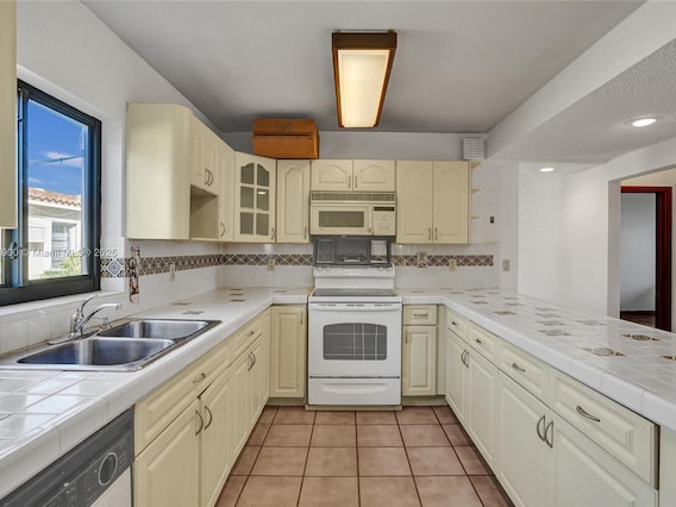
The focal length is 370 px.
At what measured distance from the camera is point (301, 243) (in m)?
3.48

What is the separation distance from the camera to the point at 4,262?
1.49 meters

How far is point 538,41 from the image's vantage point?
1944 millimetres

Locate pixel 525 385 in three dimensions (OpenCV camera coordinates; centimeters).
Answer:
(85, 60, 167)

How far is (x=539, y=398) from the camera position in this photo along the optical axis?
5.07 feet

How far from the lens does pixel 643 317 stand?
608 centimetres

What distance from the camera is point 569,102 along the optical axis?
2176mm

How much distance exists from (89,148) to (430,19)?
1870mm

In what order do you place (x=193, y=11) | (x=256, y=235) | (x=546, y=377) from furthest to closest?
(x=256, y=235) → (x=193, y=11) → (x=546, y=377)

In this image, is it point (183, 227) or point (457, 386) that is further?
point (457, 386)

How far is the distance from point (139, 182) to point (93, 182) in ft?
0.76

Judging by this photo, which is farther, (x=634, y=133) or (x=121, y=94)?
(x=634, y=133)

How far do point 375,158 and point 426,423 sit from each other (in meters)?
2.33

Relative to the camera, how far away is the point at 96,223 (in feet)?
6.65

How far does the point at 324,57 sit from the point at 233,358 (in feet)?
5.88

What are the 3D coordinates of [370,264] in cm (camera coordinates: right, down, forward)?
(31, 11, 344)

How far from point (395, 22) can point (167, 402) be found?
75.8 inches

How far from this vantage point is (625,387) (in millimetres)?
1063

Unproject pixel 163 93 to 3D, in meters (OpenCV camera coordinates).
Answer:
(-1.15, -1.06, 2.49)

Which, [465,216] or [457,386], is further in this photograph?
[465,216]

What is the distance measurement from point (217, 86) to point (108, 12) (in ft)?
2.76

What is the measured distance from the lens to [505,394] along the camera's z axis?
1.89 metres

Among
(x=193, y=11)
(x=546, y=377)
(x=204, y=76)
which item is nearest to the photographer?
(x=546, y=377)
